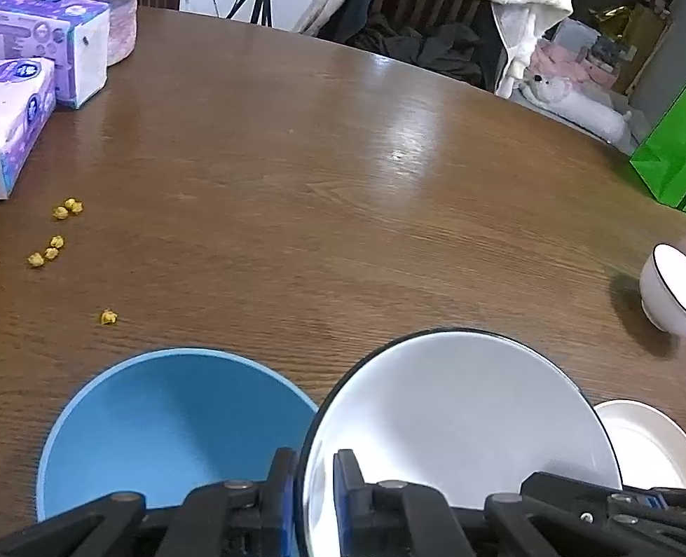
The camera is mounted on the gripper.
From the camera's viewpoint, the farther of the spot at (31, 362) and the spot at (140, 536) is the spot at (31, 362).
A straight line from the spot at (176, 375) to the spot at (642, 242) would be six hundred forty-five millimetres long.
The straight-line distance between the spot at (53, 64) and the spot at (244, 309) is two hundred ninety-eight millimetres.
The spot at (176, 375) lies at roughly two hundred sixty millimetres from the camera.
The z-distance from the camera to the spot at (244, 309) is three hundred seventy millimetres.
